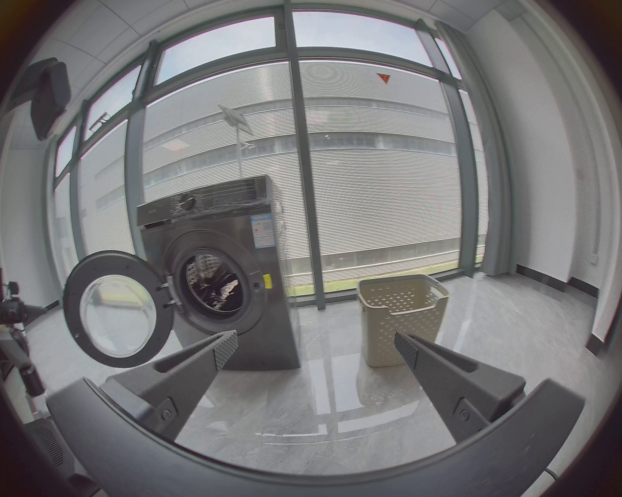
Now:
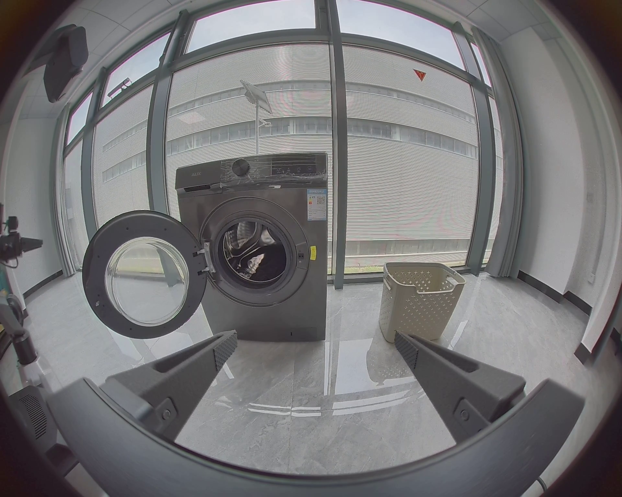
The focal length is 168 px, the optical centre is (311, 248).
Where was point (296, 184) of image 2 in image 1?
[239, 212]
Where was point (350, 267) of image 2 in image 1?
[332, 284]
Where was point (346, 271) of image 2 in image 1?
[329, 289]
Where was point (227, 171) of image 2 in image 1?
[176, 206]
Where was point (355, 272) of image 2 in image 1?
[339, 289]
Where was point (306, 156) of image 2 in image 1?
[247, 182]
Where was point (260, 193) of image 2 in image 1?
[207, 225]
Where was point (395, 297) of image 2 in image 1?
[368, 321]
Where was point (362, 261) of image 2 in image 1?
[346, 277]
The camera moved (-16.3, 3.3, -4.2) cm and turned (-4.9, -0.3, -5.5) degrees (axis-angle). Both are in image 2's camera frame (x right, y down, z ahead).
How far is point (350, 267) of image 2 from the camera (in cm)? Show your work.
Same point in image 1: (332, 284)
Lens distortion: small
With the camera's turn undone = (332, 284) rotated by (4.9, 0.3, 5.5) degrees = (330, 271)
Disparity in x = 330 - 350 = -20 px
Pixels from centre = 330 - 311 = 19 px
Depth = (focal length * move right - pixels from centre * move ahead) / disparity = (168 * (-16.3) - 19 * (-4.2)) / (-20) = (-2738.4 - (-79.8)) / (-20) = -2658.6 / (-20) = 132.9 cm
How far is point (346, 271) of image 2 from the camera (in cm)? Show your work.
Same point in image 1: (329, 289)
Lens distortion: small
With the camera's turn undone = (329, 289) rotated by (4.9, 0.3, 5.5) degrees = (326, 276)
Disparity in x = 326 - 346 = -20 px
Pixels from centre = 326 - 311 = 15 px
Depth = (focal length * move right - pixels from centre * move ahead) / disparity = (168 * (-16.3) - 15 * (-4.2)) / (-20) = (-2738.4 - (-63)) / (-20) = -2675.4 / (-20) = 133.8 cm
